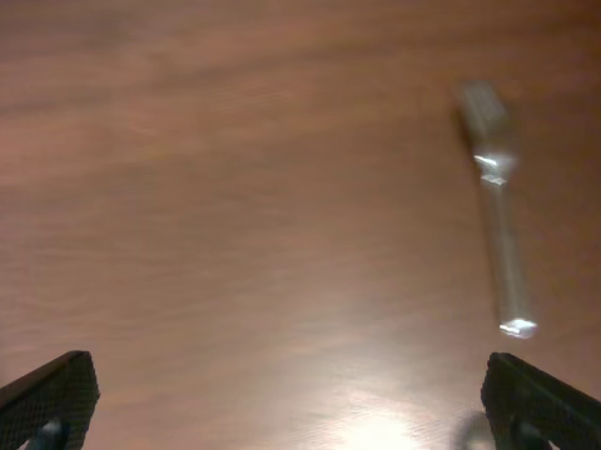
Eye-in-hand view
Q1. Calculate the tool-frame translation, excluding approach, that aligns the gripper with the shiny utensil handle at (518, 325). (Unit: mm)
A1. 171 millimeters to the right, 121 millimeters down.

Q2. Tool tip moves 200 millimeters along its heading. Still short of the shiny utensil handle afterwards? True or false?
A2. False.

